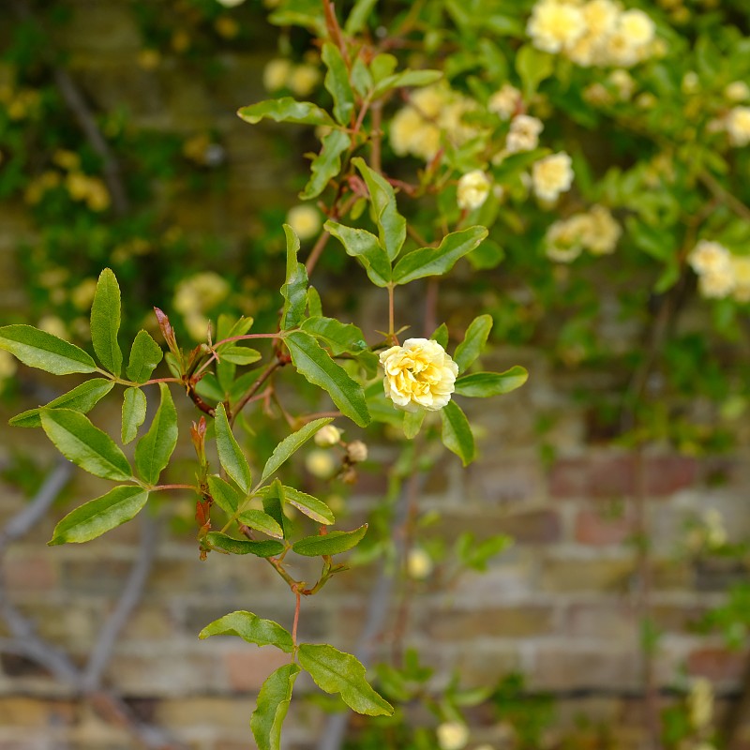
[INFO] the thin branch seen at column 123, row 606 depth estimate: 170 centimeters
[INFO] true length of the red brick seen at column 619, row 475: 21 centimeters
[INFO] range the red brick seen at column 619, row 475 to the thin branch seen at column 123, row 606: 75 centimeters
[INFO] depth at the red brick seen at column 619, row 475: 169 centimeters
